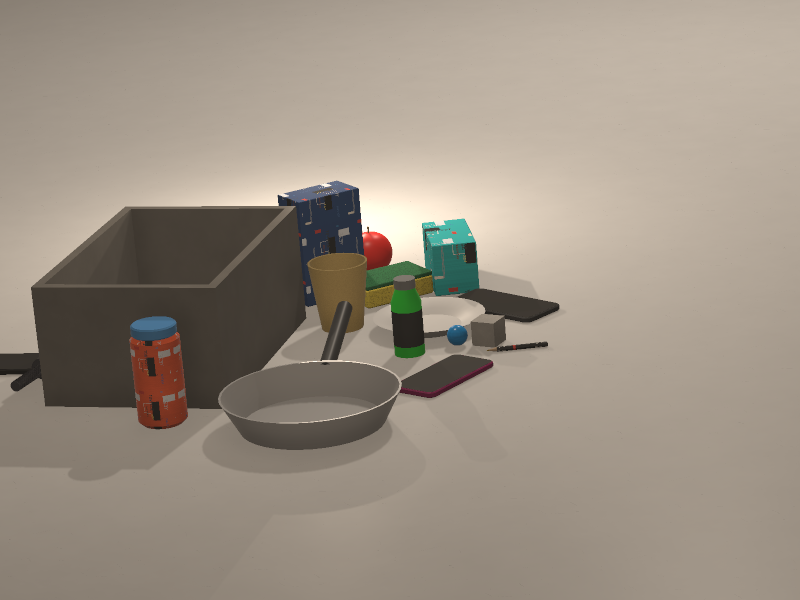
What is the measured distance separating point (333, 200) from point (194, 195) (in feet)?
2.297

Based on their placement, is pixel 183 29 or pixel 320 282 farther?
pixel 183 29

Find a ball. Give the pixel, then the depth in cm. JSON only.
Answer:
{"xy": [457, 335], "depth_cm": 409.0}

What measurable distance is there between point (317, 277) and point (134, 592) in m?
0.910

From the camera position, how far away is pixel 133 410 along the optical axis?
3954 mm

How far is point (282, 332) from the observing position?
13.668ft

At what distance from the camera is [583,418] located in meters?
3.790

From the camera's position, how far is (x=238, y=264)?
3972 millimetres

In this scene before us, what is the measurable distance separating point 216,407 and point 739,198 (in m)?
1.136

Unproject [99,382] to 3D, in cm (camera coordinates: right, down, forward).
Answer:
(-40.4, 11.1, 396.5)

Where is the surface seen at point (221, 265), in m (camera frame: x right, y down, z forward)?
(-0.259, -0.050, 4.271)

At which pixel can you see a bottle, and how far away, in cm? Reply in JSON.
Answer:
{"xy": [407, 318], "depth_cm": 405.4}

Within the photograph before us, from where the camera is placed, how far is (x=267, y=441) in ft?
12.360

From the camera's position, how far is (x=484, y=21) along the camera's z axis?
6078 mm

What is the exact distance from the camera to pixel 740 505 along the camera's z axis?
11.381ft

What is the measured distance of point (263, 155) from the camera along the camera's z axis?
5182 millimetres

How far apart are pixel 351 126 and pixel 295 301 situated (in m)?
1.150

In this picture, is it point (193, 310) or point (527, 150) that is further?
point (527, 150)

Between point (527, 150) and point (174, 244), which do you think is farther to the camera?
point (527, 150)
